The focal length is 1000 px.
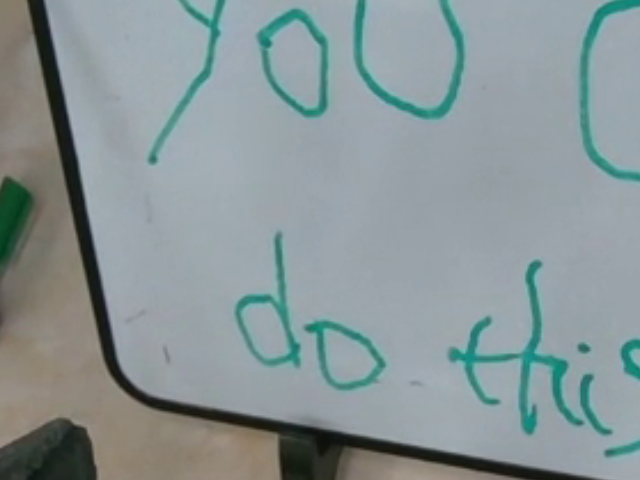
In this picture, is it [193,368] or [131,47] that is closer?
[131,47]

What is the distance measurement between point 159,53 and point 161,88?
0.011m

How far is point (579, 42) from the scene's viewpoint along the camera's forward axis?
0.255m

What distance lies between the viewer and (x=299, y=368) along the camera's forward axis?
34.2 cm

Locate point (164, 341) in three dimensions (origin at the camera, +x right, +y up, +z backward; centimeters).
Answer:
(-5.5, -3.6, -35.8)

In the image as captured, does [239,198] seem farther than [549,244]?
Yes

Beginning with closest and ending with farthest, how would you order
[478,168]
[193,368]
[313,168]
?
[478,168], [313,168], [193,368]

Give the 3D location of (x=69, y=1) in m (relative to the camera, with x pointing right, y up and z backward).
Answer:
(-0.073, 0.070, -0.306)

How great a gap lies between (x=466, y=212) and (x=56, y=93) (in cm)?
13.5

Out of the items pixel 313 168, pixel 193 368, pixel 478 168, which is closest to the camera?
pixel 478 168

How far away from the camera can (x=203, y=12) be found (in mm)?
291

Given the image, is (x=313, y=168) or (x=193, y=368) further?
(x=193, y=368)

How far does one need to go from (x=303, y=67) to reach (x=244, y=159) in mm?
38

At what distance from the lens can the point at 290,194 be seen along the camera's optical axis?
0.309m

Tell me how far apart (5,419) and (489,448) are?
0.662 ft

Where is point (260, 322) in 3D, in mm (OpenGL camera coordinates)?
(-19, -28, -339)

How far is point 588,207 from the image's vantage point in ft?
0.903

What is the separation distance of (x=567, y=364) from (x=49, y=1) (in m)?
0.191

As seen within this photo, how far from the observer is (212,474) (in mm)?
381

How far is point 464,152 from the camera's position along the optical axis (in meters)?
0.281

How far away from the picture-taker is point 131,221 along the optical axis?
0.338 m

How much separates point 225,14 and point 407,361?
0.122 m

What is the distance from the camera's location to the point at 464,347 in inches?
12.32
